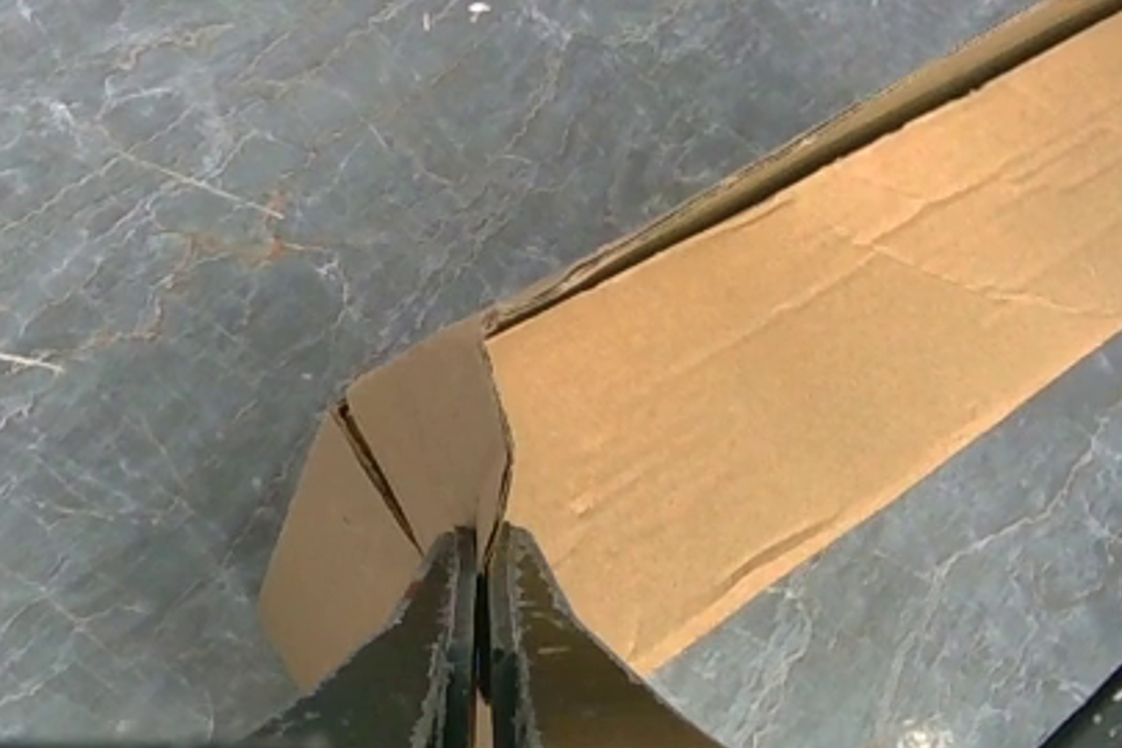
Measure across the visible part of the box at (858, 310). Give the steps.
Physical size ~ 6.4 cm
Edge pixels: (772, 156), (943, 460)
Size in the image = sqrt((943 - 772)**2 + (460 - 156)**2) = 349 px
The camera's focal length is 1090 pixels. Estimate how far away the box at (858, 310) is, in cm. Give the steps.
Depth = focal length * physical size / size in the image = 1090 * 6.4 / 349 = 20.0 cm
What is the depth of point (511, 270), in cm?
39.0
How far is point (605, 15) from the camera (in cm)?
43.7
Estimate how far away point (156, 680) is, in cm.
31.5
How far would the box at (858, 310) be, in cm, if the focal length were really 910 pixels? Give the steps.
Depth = focal length * physical size / size in the image = 910 * 6.4 / 349 = 16.7 cm
